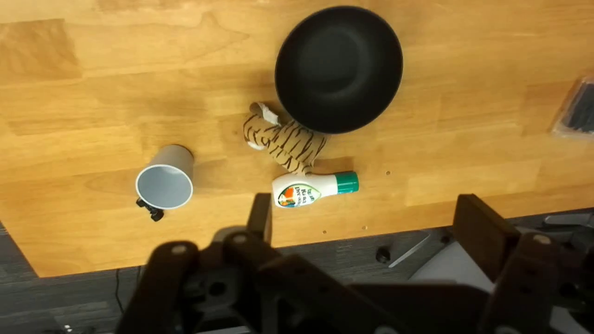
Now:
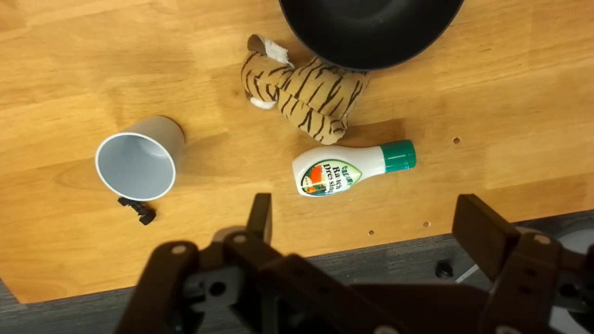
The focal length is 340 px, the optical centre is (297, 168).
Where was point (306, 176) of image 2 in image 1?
[282, 194]
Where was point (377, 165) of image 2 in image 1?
[331, 189]
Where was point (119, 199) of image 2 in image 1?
[137, 201]
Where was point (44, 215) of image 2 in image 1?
[72, 210]
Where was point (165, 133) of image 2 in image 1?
[182, 158]
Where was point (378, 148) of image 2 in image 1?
[334, 177]
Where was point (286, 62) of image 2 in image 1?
[276, 124]
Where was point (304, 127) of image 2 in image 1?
[285, 166]
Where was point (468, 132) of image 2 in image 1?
[396, 168]
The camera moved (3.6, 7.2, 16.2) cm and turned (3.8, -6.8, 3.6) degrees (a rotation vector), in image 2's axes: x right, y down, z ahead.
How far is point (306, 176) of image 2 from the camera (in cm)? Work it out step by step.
Same point in image 1: (282, 194)
Lens distortion: small
Without the rotation = (282, 194) rotated by (-3.8, 6.8, -3.6) degrees = (325, 217)
Parallax in y = 217 - 176 = 41 px
Pixels from centre = 217 - 168 = 49 px
Depth = (focal length * move down - pixels from centre * move ahead) / parallax = (340 * 7.2 - 49 * 16.2) / 41 = (2448 - 793.8) / 41 = 1654.2 / 41 = 40.3 cm
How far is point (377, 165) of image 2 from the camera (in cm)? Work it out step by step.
Same point in image 1: (331, 189)
Lens distortion: small
Without the rotation = (331, 189) rotated by (-3.8, 6.8, -3.6) degrees = (375, 209)
Parallax in y = 209 - 165 = 44 px
Pixels from centre = 209 - 168 = 41 px
Depth = (focal length * move down - pixels from centre * move ahead) / parallax = (340 * 7.2 - 41 * 16.2) / 44 = (2448 - 664.2) / 44 = 1783.8 / 44 = 40.5 cm
